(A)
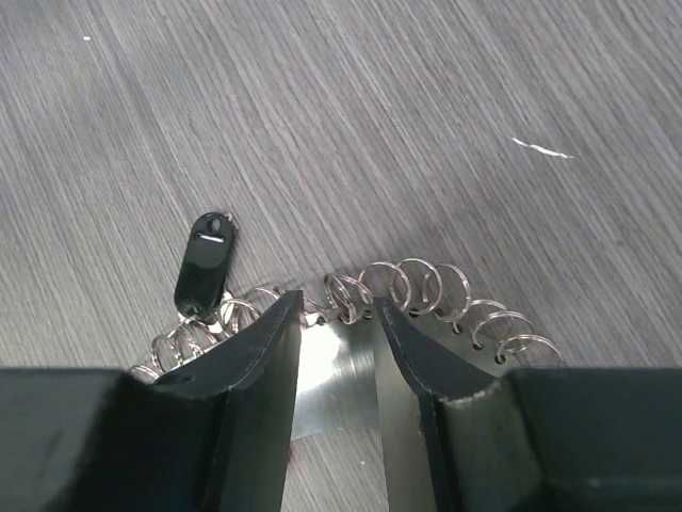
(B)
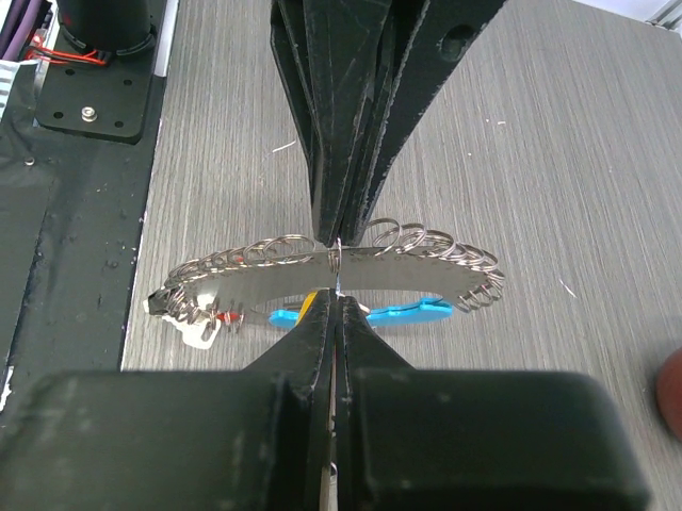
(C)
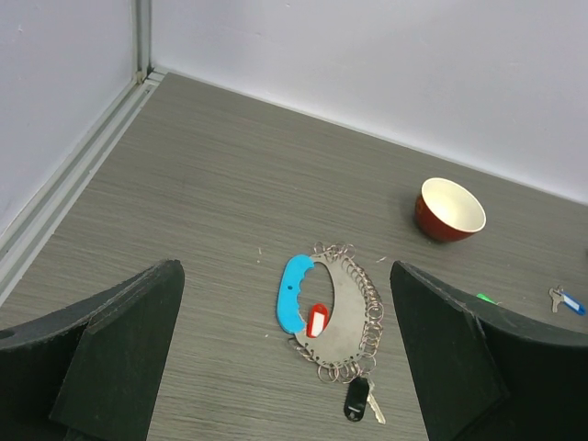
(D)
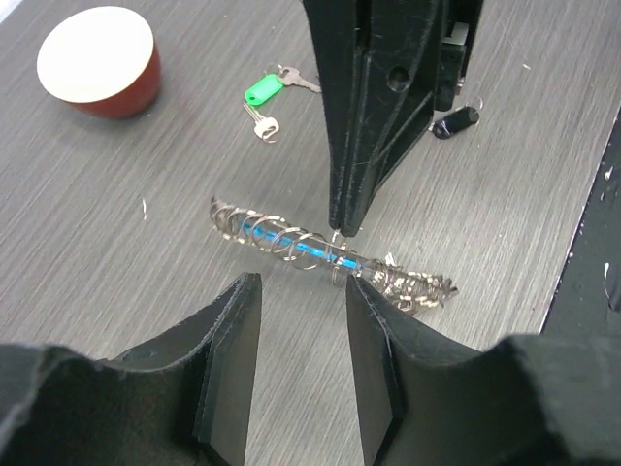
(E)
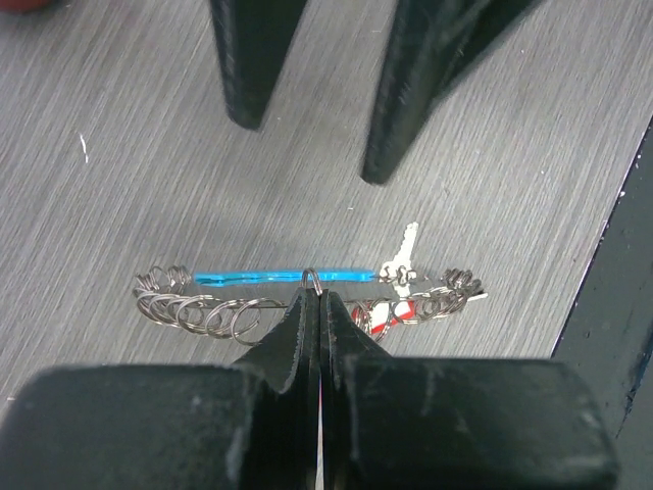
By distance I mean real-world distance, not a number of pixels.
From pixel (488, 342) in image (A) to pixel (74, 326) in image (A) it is 19.2 cm.
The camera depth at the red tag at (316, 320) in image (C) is 43.8 cm.
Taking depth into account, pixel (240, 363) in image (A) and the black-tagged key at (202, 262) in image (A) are 10.9 cm apart.
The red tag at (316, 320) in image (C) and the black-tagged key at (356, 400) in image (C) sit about 9.8 cm from each other.
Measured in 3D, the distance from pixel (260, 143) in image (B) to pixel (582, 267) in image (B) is 32.8 cm.
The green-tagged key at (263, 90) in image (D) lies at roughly 40.5 cm from the camera.
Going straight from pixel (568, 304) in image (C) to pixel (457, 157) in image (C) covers 36.8 cm.
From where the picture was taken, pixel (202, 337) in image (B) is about 28.1 cm away.
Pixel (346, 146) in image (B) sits 11.7 cm from the camera.
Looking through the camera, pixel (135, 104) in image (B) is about 32.1 cm away.
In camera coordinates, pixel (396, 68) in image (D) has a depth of 14.3 cm.
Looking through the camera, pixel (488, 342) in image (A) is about 16.4 cm away.
